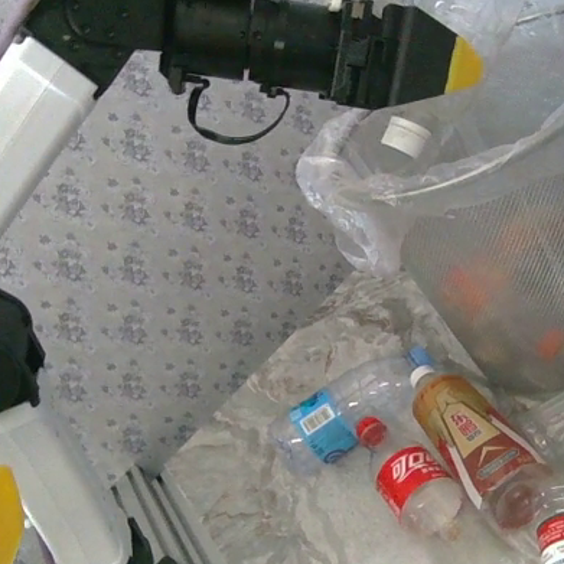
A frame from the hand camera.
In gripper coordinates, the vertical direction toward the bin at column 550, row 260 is down.
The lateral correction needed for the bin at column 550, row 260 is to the right.
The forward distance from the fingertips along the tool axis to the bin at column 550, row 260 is 31.4 cm.
